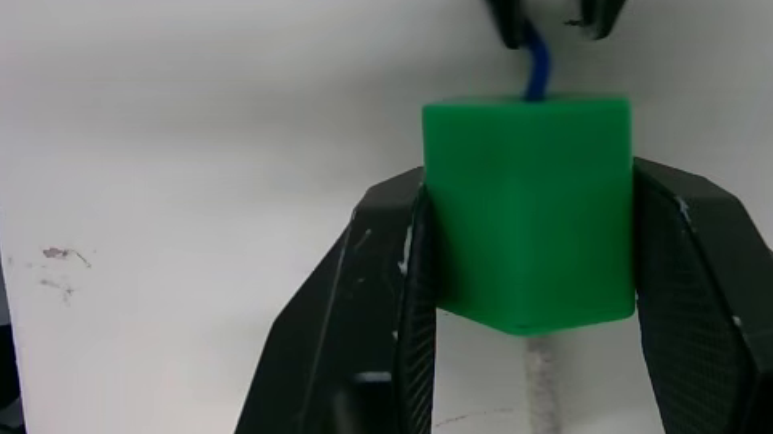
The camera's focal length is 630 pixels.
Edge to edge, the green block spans 2.6 centimeters.
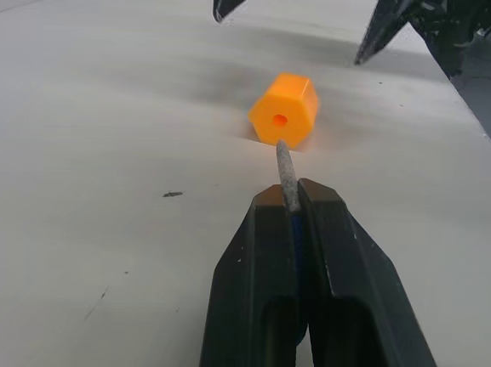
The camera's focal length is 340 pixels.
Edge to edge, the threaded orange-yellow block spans 3.9 centimeters.
